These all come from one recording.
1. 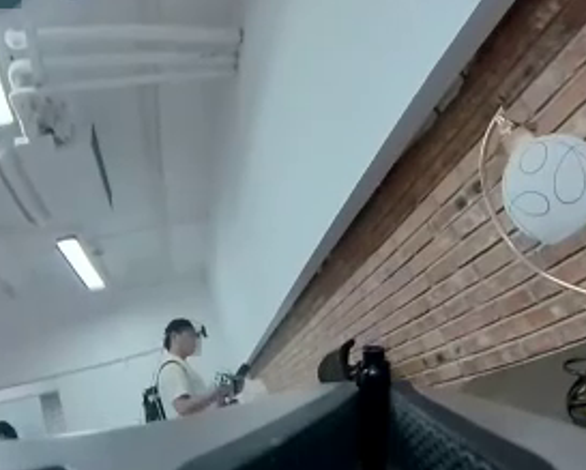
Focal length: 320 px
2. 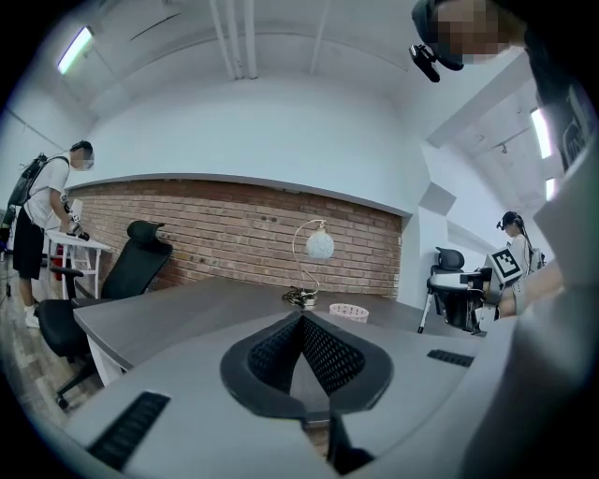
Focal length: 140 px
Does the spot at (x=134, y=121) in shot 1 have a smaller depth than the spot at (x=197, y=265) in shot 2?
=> no
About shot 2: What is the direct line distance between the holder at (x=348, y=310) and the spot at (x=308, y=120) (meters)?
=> 1.35
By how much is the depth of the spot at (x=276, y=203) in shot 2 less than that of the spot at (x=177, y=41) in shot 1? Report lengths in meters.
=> 0.77
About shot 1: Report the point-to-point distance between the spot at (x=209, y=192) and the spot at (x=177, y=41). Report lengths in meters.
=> 1.83
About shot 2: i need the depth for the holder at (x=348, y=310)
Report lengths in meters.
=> 0.32
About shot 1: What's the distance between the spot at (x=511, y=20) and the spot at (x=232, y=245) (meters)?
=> 2.62
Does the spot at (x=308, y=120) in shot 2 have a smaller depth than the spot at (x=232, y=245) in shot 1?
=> yes
